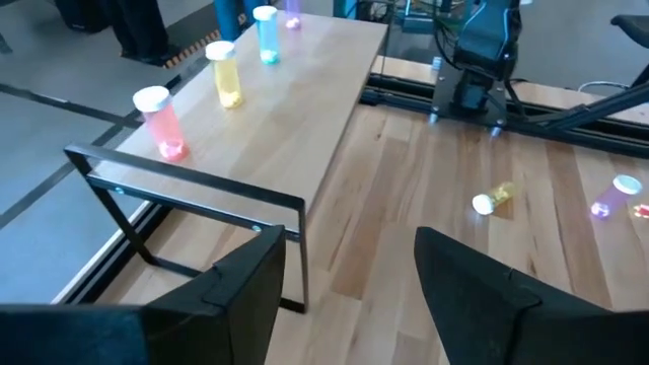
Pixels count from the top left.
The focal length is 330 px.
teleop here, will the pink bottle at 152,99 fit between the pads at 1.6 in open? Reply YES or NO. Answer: YES
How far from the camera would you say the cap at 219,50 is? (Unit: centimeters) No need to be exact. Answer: 31 cm
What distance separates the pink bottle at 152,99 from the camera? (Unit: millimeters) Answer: 258 mm
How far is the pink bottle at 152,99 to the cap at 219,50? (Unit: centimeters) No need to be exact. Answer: 9 cm
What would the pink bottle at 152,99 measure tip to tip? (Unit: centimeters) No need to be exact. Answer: 6 cm
